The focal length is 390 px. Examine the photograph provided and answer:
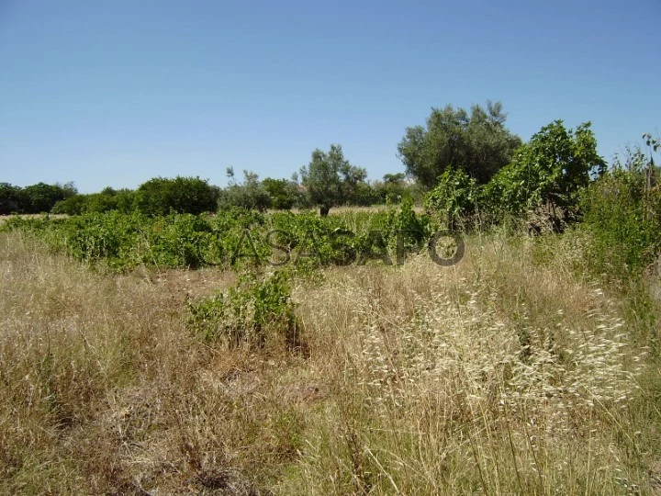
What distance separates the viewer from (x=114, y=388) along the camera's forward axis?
9.41 ft

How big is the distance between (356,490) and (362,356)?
76 cm

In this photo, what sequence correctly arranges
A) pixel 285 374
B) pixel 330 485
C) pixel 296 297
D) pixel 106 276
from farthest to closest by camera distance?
pixel 106 276
pixel 296 297
pixel 285 374
pixel 330 485

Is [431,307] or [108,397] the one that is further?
[431,307]

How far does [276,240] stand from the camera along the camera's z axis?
8289 millimetres

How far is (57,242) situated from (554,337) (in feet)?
29.1

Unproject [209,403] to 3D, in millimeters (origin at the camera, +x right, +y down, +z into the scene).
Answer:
(-764, 985, 2496)

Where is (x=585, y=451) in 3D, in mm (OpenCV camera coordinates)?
(1180, 942, 1827)

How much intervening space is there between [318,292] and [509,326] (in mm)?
2288

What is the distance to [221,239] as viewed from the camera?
7.76 meters

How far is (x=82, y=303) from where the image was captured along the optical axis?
4.13 m

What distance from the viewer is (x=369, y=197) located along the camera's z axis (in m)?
30.3

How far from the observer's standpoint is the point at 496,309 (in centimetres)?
359

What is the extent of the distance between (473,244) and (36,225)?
12.0 m

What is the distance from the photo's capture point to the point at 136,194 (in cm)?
2052

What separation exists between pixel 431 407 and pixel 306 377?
1.35 meters

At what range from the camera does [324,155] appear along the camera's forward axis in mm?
26609

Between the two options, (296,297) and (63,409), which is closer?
(63,409)

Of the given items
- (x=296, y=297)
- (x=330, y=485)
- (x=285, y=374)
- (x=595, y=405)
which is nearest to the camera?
(x=330, y=485)

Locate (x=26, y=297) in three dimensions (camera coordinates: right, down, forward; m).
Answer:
(-3.13, 0.51, 4.06)

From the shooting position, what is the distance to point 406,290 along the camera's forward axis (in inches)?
178

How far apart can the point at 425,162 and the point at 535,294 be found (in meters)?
17.9

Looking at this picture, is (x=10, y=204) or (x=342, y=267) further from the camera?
(x=10, y=204)
